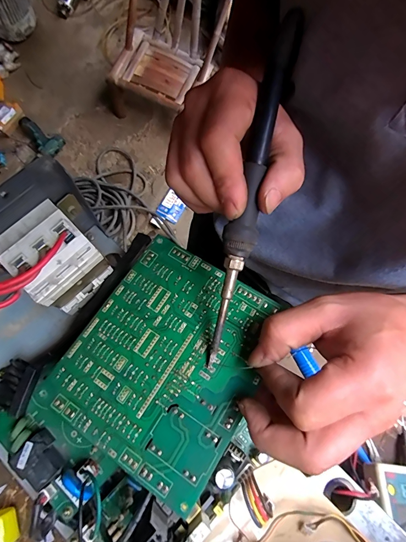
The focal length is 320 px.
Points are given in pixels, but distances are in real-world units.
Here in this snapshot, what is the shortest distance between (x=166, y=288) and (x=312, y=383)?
0.120 metres

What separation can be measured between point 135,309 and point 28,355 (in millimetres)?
128

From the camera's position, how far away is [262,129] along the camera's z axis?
7.62 inches

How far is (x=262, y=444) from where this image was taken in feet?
0.571

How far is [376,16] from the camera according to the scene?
183mm

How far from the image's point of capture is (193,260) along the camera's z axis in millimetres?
247

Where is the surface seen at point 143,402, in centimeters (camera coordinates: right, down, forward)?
(-3.8, 8.5, 20.8)

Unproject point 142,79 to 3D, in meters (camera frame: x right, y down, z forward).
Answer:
(-0.192, -0.610, 1.034)

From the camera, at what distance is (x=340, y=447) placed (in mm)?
161

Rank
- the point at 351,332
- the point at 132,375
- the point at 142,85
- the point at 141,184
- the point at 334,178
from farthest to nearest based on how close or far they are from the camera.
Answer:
the point at 141,184 > the point at 142,85 > the point at 334,178 > the point at 132,375 > the point at 351,332

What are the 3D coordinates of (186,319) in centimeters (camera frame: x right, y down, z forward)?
(-1.2, 3.4, 22.9)

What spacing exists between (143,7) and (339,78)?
1.207 metres

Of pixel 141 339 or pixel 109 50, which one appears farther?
pixel 109 50

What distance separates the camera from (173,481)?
0.189 m

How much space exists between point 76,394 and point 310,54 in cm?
28.4

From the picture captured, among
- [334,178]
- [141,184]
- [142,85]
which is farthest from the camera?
[141,184]

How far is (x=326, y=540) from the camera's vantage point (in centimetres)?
25.5

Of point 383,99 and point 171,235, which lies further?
point 171,235

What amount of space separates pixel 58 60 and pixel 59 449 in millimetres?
1218

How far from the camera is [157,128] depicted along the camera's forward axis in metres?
1.201

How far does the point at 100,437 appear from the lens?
0.201m

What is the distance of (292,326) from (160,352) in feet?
0.295

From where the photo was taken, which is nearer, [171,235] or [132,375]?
[132,375]
